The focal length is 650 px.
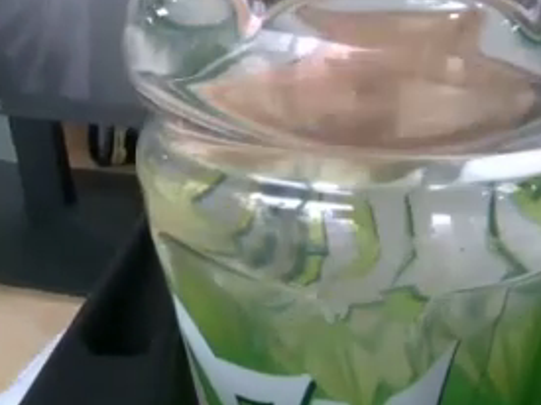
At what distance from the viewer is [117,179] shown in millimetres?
630

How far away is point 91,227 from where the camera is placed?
0.550 meters

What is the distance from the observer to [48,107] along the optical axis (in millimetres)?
495

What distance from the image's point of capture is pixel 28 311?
1.530 feet

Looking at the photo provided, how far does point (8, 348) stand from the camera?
0.429 metres

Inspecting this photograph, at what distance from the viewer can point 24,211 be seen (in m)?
0.585

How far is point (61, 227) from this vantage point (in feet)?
1.817

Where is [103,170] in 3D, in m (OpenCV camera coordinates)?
(-0.163, -0.033, 0.652)

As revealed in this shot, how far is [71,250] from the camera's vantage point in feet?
1.708

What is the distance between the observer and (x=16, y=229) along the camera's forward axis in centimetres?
55.6
